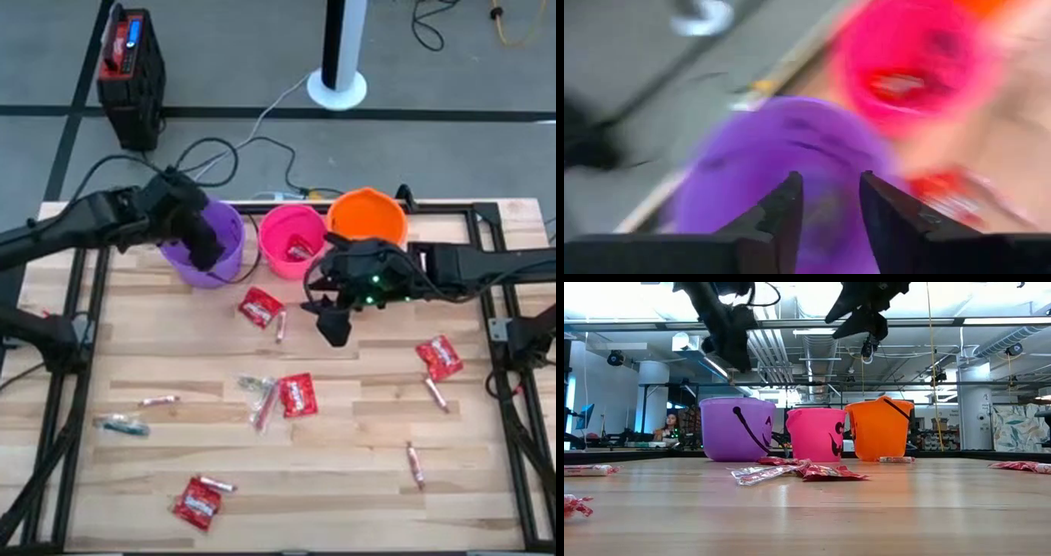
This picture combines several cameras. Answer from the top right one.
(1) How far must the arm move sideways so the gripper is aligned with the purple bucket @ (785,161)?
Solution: Roughly 0.039 meters to the left for the purple bucket @ (785,161).
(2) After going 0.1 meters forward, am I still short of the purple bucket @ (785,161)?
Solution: yes
